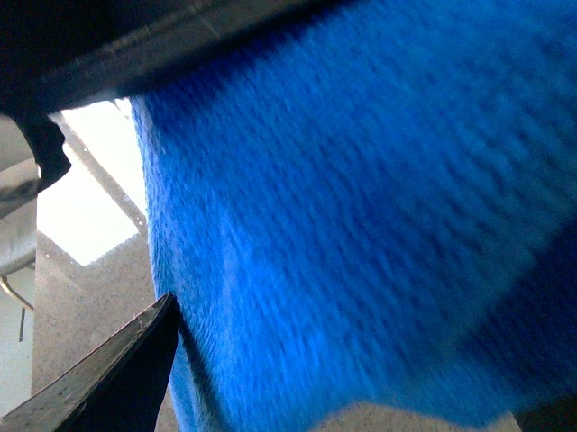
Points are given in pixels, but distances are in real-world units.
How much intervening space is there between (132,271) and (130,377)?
53.5 centimetres

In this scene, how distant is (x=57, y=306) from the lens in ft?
1.808

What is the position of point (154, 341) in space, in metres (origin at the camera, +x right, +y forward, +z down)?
(-0.031, 0.082, 0.028)

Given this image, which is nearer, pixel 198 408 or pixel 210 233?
pixel 210 233

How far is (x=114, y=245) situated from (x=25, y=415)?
24.37 inches

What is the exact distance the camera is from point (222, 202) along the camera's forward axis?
0.064 metres

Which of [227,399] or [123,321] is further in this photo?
[123,321]

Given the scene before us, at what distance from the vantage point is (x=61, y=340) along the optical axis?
0.502 meters

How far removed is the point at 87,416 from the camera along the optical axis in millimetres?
61

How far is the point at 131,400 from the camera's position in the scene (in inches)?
2.93

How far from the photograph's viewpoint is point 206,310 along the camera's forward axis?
79mm

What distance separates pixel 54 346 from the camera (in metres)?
0.498

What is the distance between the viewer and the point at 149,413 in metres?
0.082

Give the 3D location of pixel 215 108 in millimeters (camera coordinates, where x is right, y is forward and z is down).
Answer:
(-13, 62, -20)

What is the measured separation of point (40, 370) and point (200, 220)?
1.807ft

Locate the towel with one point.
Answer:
(361,207)

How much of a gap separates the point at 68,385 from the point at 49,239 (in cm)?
74.8

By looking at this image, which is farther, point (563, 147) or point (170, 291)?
point (170, 291)
